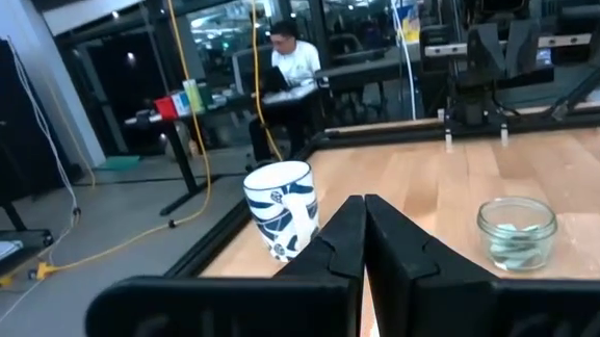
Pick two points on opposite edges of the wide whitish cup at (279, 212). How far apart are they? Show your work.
Actual size ≈ 7.7 cm
Edges: (253, 219), (316, 203)
Size in pixels = √((316 − 253)² + (219 − 203)²) = 65 px
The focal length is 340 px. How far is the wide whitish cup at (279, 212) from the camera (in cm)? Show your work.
Depth = focal length × actual size / size in pixels = 340 × 7.7 / 65 = 40.3 cm
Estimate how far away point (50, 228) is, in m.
3.065
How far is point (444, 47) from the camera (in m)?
0.412
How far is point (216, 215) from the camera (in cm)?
267.0
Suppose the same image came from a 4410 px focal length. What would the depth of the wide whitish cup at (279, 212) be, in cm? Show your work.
Depth = focal length × actual size / size in pixels = 4410 × 7.7 / 65 = 522.4 cm
